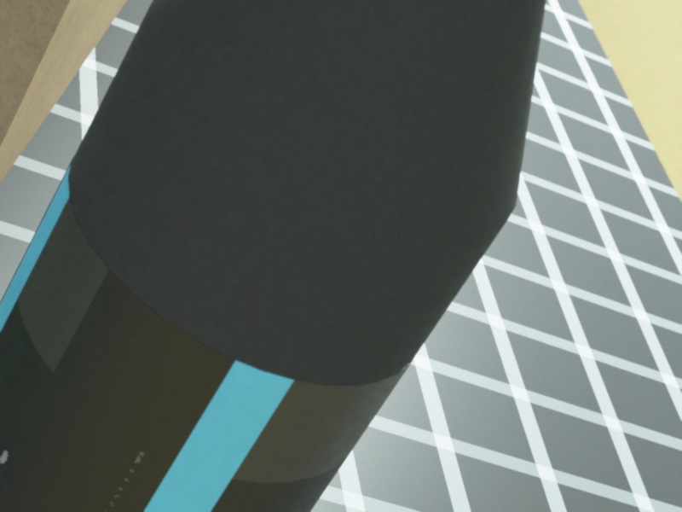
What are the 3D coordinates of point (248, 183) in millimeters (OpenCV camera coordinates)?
(-15, -12, 283)

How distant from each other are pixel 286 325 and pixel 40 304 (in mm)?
51

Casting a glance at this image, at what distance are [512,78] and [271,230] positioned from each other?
0.160 feet

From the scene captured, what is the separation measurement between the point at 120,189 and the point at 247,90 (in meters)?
0.033

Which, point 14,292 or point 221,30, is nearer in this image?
point 221,30

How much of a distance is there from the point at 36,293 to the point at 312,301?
5.8cm

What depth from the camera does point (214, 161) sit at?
28.4cm

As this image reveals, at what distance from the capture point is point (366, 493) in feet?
1.792

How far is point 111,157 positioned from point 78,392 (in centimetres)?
4.4

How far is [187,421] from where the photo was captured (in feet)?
1.006

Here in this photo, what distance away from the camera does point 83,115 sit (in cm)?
64.3

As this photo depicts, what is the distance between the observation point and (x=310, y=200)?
28.2 cm

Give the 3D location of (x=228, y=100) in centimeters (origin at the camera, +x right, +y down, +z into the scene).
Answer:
(-1.9, -2.6, 28.3)

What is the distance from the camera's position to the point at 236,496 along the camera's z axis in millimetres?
319

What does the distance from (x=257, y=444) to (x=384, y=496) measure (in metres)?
0.244

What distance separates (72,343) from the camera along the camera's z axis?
310 millimetres

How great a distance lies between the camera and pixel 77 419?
1.028 ft

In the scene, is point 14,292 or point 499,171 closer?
point 499,171

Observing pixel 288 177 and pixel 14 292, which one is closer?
pixel 288 177

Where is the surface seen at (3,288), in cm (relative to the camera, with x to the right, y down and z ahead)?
(-10.6, 1.0, 53.8)

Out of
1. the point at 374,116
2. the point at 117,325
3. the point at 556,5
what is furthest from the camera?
the point at 556,5

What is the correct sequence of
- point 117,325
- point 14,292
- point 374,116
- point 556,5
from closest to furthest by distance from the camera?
point 374,116 → point 117,325 → point 14,292 → point 556,5

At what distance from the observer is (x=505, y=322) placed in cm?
67.6
